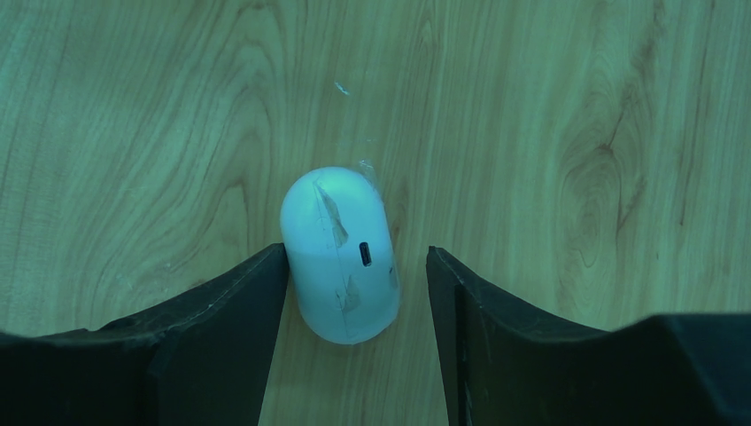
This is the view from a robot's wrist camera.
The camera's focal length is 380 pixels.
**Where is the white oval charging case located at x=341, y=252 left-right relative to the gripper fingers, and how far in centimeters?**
left: 0.4 cm

